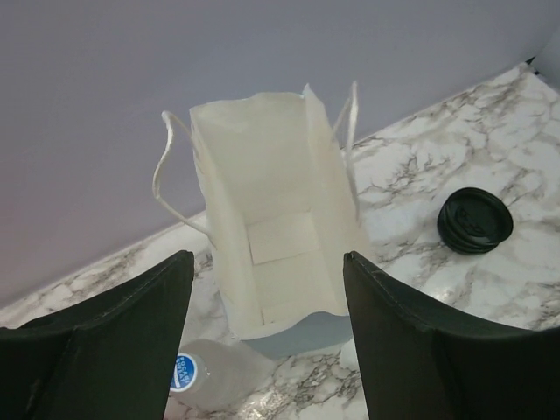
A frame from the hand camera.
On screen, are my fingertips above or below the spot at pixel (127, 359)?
above
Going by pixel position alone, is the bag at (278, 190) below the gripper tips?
no
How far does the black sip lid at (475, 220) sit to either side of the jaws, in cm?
28.3 centimeters right
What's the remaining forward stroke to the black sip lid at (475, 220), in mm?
224 millimeters
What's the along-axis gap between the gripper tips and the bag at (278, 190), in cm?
25.5 centimeters
